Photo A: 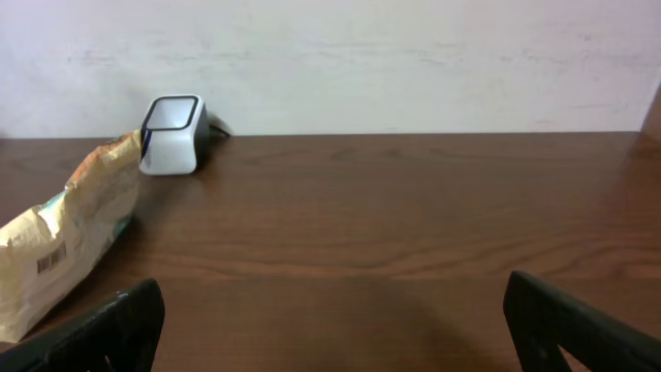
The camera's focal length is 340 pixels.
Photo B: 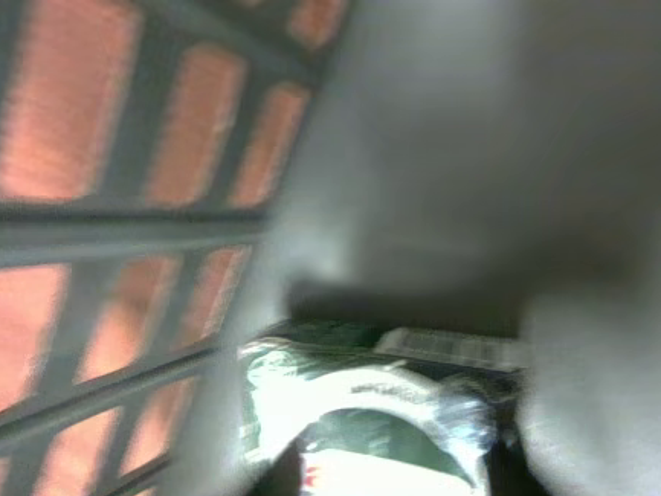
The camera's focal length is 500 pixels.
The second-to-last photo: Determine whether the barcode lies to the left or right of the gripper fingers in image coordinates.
Left.
